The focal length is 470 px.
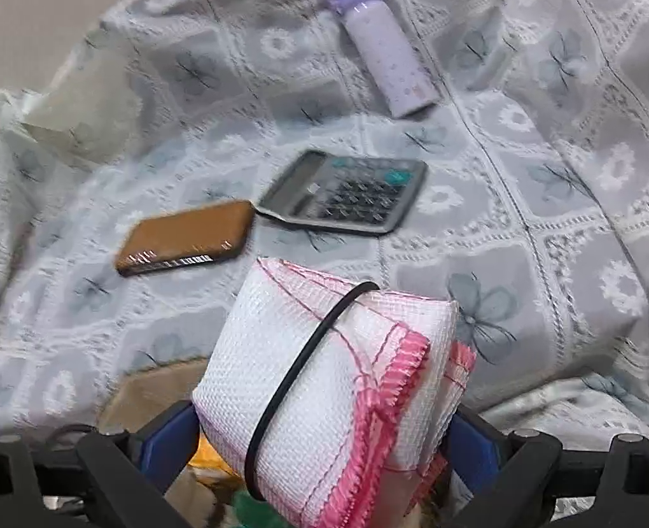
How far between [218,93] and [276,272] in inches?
22.58

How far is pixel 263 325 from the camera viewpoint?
126 millimetres

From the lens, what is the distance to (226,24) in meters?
0.587

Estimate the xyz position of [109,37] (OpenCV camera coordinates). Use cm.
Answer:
(-30.1, -32.4, 57.5)

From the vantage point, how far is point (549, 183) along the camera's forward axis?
0.397 meters

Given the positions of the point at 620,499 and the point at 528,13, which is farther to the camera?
the point at 528,13

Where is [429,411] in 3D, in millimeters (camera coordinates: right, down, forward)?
(25, 34, 107)

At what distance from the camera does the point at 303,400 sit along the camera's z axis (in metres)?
0.111

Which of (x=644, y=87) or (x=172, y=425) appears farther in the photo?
(x=644, y=87)

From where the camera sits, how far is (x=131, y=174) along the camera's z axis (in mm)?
686

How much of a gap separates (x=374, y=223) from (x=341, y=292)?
305 mm

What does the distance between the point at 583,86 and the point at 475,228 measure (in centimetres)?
17.3

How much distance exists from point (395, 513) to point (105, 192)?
2.246 feet

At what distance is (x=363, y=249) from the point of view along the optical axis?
16.03 inches

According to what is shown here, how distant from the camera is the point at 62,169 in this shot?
695 millimetres

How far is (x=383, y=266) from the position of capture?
37.8 centimetres

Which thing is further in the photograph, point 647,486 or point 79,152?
point 79,152
